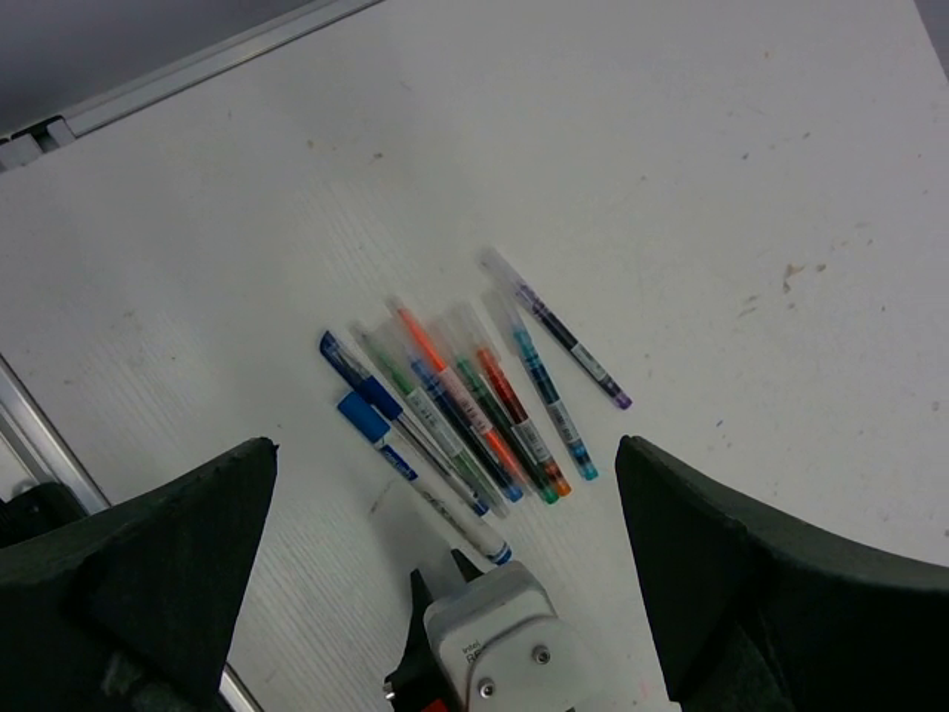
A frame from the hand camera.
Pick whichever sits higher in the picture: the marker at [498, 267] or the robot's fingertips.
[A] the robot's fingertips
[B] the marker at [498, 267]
B
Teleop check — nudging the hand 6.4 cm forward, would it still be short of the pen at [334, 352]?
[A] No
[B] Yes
B
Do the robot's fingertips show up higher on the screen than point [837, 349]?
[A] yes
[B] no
B
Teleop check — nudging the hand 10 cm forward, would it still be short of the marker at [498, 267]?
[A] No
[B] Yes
B
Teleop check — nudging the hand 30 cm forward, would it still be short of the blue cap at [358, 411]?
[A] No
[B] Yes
A
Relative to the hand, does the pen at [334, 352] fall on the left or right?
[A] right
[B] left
B
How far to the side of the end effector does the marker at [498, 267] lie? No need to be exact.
right by 2 cm
